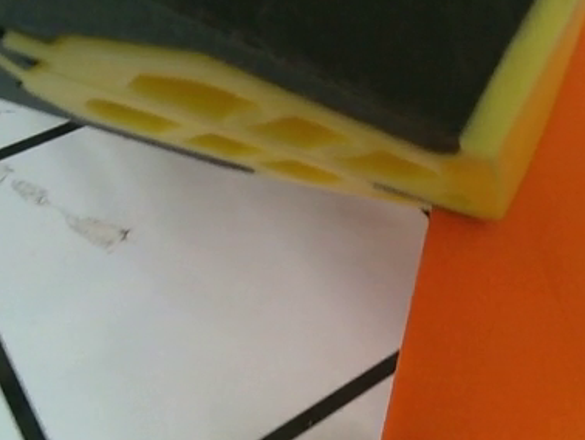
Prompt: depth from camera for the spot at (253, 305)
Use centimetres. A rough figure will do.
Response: Around 14 centimetres.

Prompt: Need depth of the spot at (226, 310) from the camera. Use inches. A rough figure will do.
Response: The depth is 5 inches.

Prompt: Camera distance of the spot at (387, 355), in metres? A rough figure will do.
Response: Approximately 0.13 metres.

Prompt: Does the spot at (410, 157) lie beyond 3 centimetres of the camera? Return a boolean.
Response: True

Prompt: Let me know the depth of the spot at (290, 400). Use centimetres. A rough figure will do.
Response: The spot at (290, 400) sits about 12 centimetres away.

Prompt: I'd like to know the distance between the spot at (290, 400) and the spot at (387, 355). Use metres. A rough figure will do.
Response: roughly 0.02 metres

